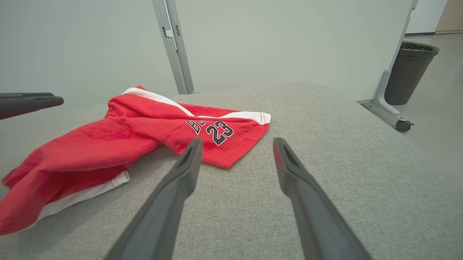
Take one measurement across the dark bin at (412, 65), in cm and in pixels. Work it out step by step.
Actual size: about 33.5 cm
Opposite edges: (399, 104), (421, 43)
Size in the image = sqrt((421 - 399)^2 + (104 - 43)^2) = 65 px
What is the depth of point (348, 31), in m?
0.698
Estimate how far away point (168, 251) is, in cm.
5.9
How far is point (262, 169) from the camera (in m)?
0.221
